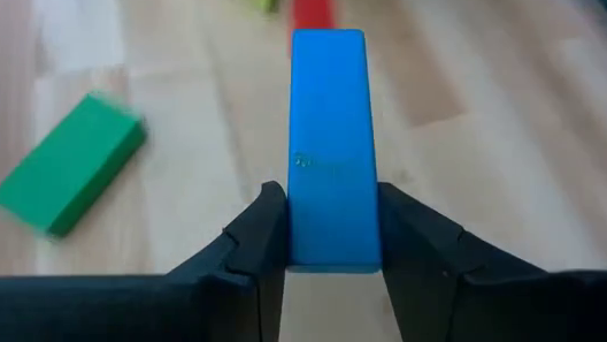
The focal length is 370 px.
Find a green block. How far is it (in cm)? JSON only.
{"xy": [52, 187], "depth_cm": 14.9}
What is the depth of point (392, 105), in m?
0.207
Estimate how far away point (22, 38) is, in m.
0.194
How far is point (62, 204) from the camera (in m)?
0.146
